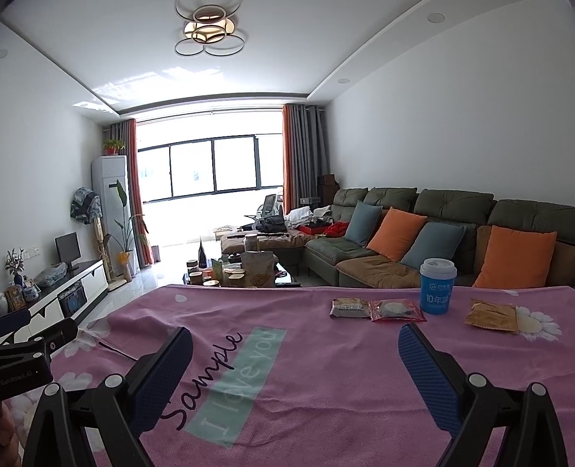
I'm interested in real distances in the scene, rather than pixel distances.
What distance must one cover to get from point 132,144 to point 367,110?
3.326 metres

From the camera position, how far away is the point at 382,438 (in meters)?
0.142

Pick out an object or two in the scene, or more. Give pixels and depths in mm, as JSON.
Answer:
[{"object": "blue paper cup", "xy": [437, 285], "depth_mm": 325}, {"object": "pink flowered cloth", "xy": [334, 385], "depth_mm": 217}, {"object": "gold wrapper", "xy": [490, 315], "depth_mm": 274}, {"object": "green sofa", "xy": [437, 216], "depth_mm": 1633}, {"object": "red packet", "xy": [396, 310], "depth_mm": 346}]

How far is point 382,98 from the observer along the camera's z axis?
2.431 metres

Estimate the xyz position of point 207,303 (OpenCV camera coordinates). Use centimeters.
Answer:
(-14.2, 12.3, 42.4)

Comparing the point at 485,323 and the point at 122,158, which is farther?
the point at 122,158

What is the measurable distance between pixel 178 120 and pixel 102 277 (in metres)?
2.708

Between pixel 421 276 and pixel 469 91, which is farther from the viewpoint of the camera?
pixel 469 91

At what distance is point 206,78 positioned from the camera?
2.588 metres

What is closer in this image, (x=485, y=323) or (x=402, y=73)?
(x=485, y=323)

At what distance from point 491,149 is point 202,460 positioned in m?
2.019

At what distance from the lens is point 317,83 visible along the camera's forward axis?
10.191 ft

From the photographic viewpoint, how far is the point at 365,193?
2.714m

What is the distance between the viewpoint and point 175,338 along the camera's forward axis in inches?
3.46

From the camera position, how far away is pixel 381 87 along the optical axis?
2.396 m

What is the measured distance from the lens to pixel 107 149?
9.291 ft

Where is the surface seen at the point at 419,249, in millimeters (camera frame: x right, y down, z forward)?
(871, 93, 1518)

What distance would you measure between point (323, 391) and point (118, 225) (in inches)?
140.69
